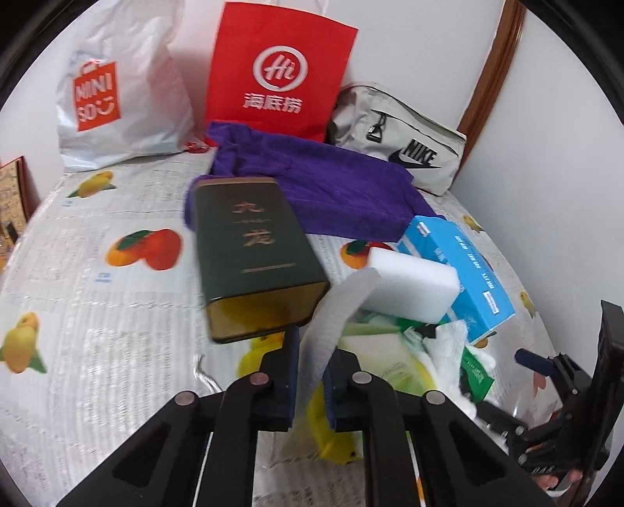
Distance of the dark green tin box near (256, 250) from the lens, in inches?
5.7 inches
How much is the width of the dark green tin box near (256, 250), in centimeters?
7.4 centimeters
